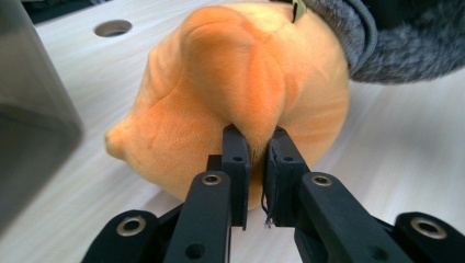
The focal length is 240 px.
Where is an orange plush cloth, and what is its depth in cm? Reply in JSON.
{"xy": [246, 69], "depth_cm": 9.2}
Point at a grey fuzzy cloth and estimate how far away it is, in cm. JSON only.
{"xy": [412, 52], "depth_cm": 13.7}
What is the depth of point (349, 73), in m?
0.147
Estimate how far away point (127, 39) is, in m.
0.307
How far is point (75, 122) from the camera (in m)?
0.190
